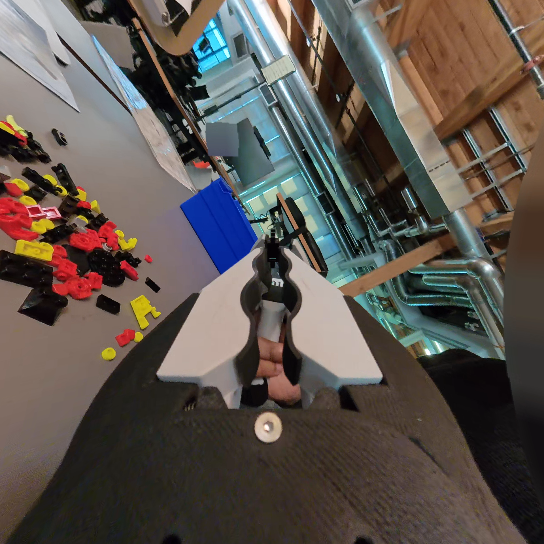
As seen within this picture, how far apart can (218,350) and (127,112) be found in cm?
56.9

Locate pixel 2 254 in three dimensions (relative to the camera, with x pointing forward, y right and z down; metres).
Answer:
(0.118, -0.139, -0.009)

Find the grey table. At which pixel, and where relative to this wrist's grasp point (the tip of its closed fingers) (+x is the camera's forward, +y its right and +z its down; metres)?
[117, 165], offset (0.141, -0.199, -0.122)

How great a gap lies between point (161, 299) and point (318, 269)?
1.617m

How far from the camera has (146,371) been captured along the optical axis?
0.215ft

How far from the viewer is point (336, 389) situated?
0.206ft

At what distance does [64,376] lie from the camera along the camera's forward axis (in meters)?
0.120

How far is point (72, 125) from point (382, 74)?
10.188 ft

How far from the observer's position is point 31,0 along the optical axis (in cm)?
27.8

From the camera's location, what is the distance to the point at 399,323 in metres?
4.843

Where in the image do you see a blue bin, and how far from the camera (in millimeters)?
[217, 230], 472 millimeters

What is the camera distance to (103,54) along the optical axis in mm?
470

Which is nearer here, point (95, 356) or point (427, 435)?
point (427, 435)

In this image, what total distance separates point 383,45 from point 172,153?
2.946 meters

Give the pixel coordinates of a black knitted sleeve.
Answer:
(458, 397)

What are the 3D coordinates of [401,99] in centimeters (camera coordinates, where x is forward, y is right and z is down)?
(237.0, 134.0, -179.6)

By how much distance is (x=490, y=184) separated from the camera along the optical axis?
2.440m

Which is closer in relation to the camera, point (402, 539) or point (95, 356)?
point (402, 539)

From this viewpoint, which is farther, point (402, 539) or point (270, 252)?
point (270, 252)

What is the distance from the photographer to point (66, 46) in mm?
325

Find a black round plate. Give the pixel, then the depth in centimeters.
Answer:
(106,264), 18.3 centimeters

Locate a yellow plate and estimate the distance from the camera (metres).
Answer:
(144, 309), 0.200 metres
